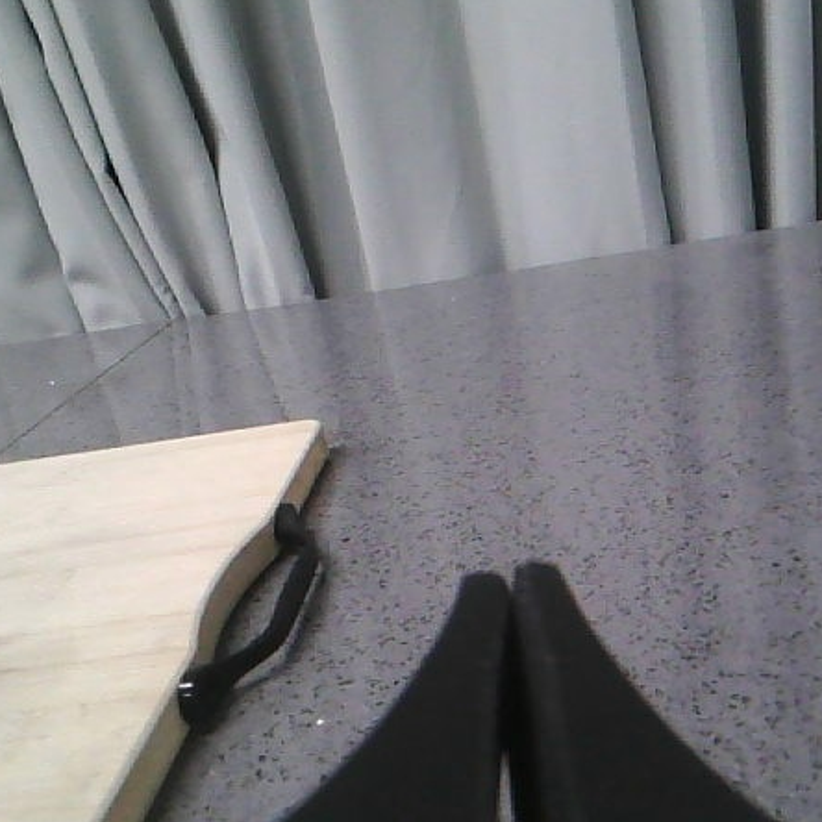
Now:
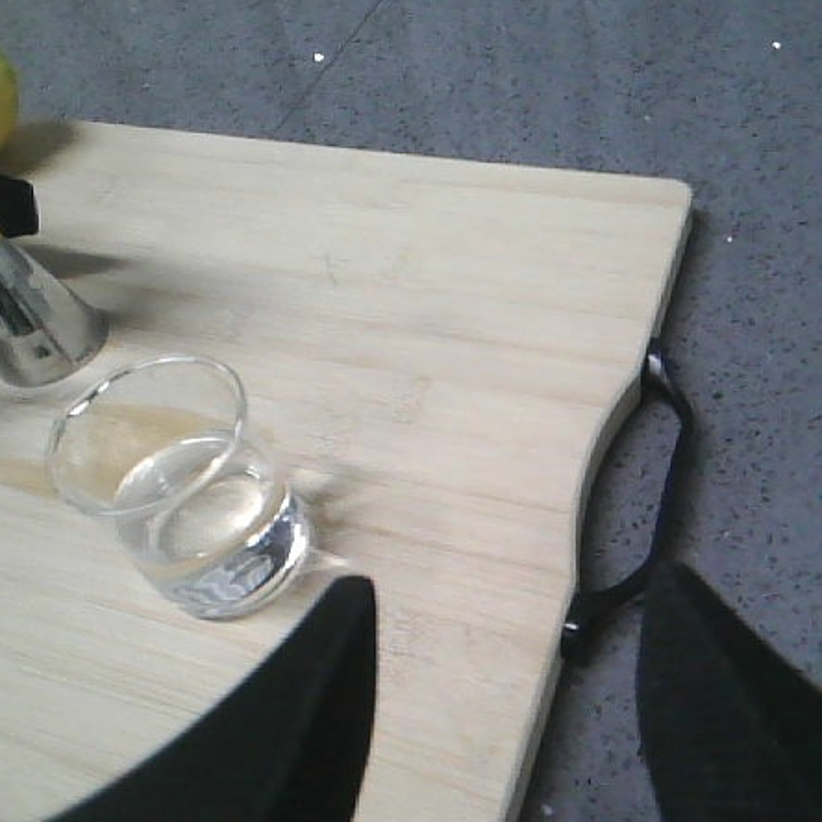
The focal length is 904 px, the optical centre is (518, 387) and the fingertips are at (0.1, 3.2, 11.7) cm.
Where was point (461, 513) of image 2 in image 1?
[91, 639]
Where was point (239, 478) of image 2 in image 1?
out of view
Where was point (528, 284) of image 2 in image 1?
[176, 496]
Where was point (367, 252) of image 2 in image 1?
[28, 512]
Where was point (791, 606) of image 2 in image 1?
[401, 641]
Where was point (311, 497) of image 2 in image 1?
out of view
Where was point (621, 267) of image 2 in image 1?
[259, 470]
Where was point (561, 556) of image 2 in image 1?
[183, 638]
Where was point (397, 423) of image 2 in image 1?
[38, 601]
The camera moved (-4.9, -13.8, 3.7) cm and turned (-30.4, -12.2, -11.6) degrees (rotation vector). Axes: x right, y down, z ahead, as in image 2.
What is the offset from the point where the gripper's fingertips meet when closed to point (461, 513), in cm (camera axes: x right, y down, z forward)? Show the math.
Match in image 1: (91, 639)
Lens distortion: small
With the camera's turn undone = (91, 639) rotated by (30.4, 12.2, 11.6) degrees = (314, 80)
Parallax in y = 80 - 513 = -433 px
Pixels from centre = 80 - 387 = -307 px
Depth = (focal length * move down - pixels from centre * move ahead) / parallax = (904 * (-13.8) - (-307) * 3.7) / (-433) = (-12475.2 - (-1135.9)) / (-433) = -11339.3 / (-433) = 26.2 cm
Right of the camera = (x - centre x) * depth / focal length = (461 - 518) * 26.2 / 904 = -1.7 cm
Down from the camera = (y - centre y) * depth / focal length = (513 - 387) * 26.2 / 904 = 3.7 cm
Offset = (right, down, depth) - fingertips = (-1.7, 3.7, 26.2) - (0.1, 3.2, 11.7) = (-1.8, 0.5, 14.5) cm
If I closed now, would that point be between the fingertips? no
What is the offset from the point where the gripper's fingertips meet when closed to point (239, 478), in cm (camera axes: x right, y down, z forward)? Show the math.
Match in image 1: out of view, so can't triangulate
Depth ≈ 23.3 cm
Right of the camera = (x - centre x) * depth / focal length = (239 - 518) * 23.3 / 904 = -7.2 cm
Down from the camera = (y - centre y) * depth / focal length = (478 - 387) * 23.3 / 904 = 2.3 cm
Offset = (right, down, depth) - fingertips = (-7.2, 2.3, 23.3) - (0.1, 3.2, 11.7) = (-7.3, -0.9, 11.6) cm
If I closed now, would that point be between the fingertips? no
